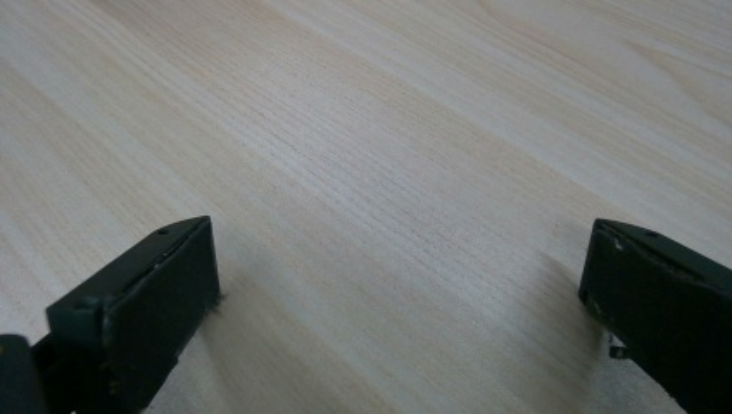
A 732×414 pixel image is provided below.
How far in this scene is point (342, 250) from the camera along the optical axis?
0.124 meters

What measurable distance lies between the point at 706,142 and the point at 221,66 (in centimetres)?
19.3

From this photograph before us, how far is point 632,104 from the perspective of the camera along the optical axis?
0.148 meters

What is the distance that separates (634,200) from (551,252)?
38 mm

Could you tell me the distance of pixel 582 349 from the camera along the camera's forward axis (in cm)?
11.1

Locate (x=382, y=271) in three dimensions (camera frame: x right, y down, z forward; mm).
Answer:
(5, 21, 121)

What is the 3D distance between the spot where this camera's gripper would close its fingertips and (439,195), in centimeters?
2.8

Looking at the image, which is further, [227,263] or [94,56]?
[94,56]

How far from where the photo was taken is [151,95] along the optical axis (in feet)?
0.499

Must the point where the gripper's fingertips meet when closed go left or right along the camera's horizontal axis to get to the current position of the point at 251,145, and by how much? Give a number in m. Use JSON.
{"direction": "left", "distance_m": 0.052}

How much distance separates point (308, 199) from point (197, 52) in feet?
0.292

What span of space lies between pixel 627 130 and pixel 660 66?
0.132 feet

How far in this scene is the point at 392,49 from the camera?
0.163 meters

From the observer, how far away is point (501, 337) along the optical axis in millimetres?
112

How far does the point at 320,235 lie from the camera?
0.415 ft

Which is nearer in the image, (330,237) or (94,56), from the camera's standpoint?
(330,237)

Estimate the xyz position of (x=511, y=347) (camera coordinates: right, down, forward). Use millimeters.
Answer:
(44, 42, 111)

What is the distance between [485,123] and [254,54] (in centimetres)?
10.2

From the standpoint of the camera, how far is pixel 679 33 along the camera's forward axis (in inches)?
6.47

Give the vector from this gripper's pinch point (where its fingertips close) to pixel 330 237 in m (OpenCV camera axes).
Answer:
(-0.020, 0.004, 0.014)

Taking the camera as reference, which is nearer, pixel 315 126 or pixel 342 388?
pixel 342 388

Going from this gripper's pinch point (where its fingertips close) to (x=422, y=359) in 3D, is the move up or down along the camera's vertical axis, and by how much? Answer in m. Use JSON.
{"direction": "down", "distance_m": 0.039}

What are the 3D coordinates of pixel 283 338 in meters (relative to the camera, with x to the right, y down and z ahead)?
(-0.025, 0.040, 0.113)

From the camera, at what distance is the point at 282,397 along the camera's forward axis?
0.351ft

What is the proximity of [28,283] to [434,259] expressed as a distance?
13.2 centimetres
